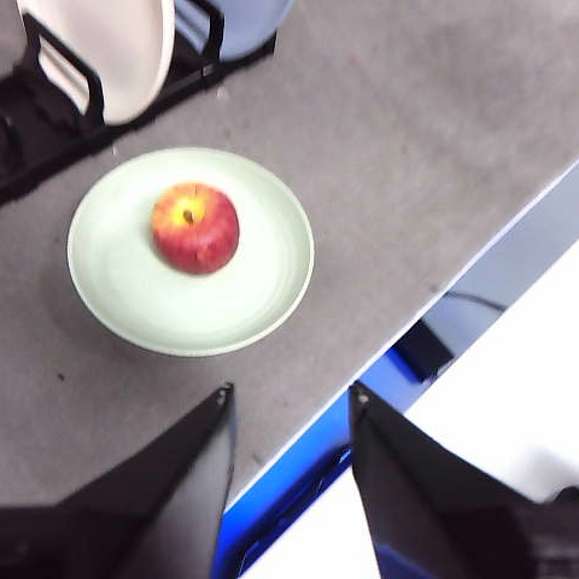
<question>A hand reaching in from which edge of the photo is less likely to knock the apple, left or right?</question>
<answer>right</answer>
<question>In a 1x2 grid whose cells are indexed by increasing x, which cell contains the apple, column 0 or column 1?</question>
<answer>column 0</answer>
